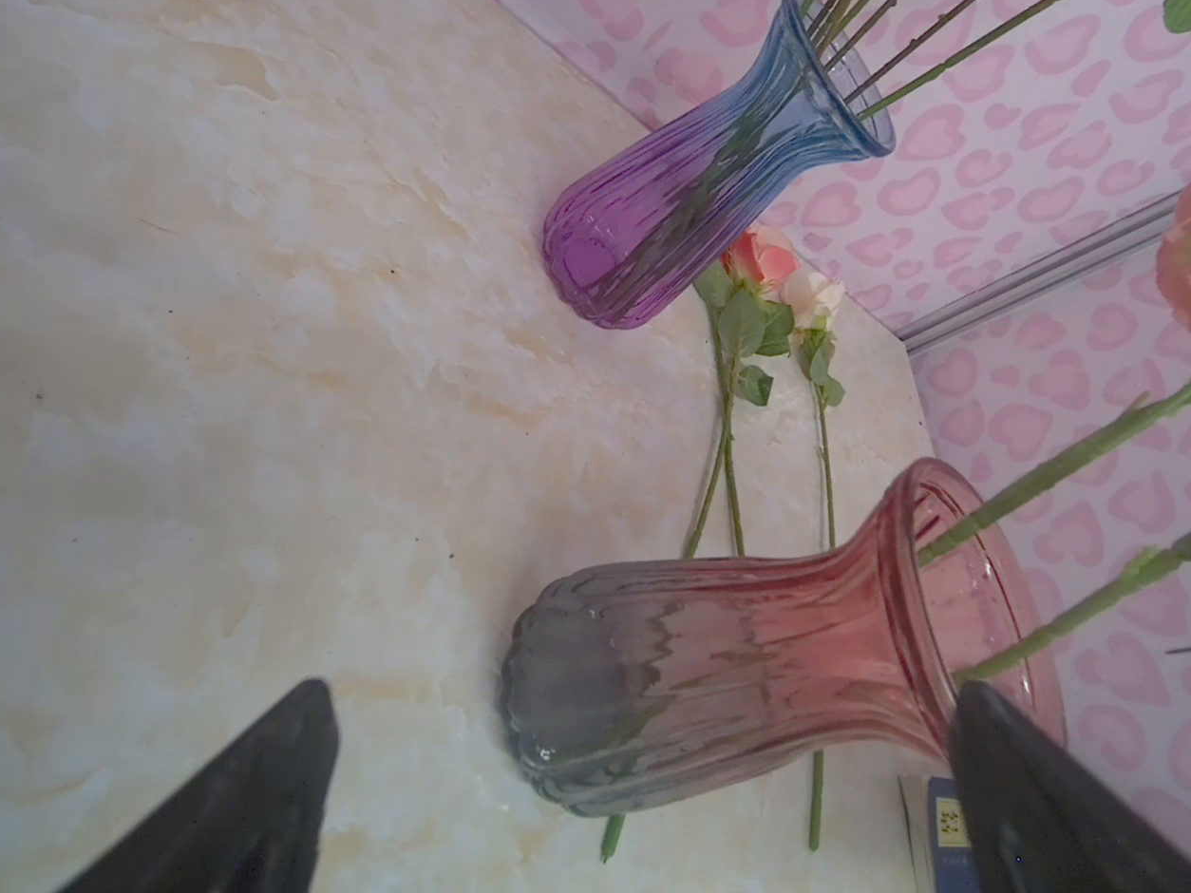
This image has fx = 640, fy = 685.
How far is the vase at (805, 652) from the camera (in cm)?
26.8
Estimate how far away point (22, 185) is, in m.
0.252
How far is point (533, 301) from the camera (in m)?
0.429
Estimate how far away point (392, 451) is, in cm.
31.7
